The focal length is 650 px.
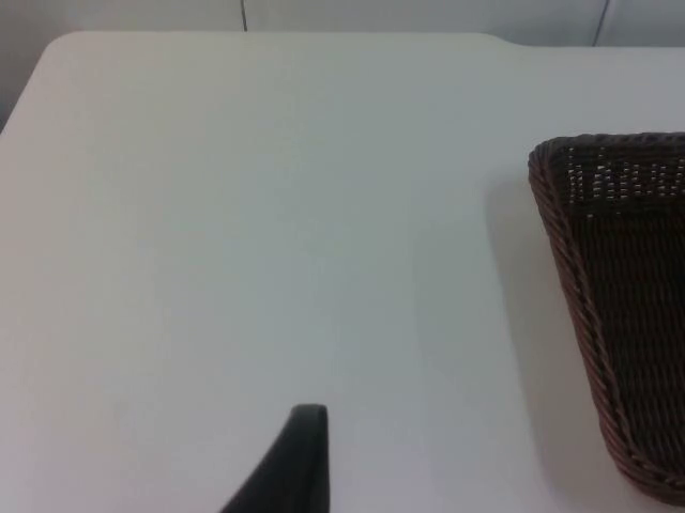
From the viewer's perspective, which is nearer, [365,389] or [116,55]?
[365,389]

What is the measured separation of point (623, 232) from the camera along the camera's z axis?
0.54 metres

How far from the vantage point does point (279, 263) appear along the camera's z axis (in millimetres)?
517

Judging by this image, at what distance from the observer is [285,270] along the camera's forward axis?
1.677 feet

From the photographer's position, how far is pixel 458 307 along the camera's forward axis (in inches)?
19.34

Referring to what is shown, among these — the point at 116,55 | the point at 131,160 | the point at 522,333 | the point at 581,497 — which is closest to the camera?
the point at 581,497

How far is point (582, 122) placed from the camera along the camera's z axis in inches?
25.26

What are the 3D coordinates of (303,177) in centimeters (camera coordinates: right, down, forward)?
(-3.8, -8.1, 58.3)

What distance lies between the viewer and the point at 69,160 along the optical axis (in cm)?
59.1

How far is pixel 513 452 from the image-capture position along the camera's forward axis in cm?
41.7

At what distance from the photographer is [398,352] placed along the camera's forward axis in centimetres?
46.4

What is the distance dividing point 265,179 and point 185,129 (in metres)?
0.10

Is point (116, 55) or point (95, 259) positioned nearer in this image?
point (95, 259)

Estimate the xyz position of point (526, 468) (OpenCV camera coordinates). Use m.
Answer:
(0.111, 0.124, 0.410)

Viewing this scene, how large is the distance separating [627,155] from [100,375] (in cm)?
42.7

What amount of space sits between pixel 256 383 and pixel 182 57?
16.26 inches

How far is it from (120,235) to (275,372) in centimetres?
18.4
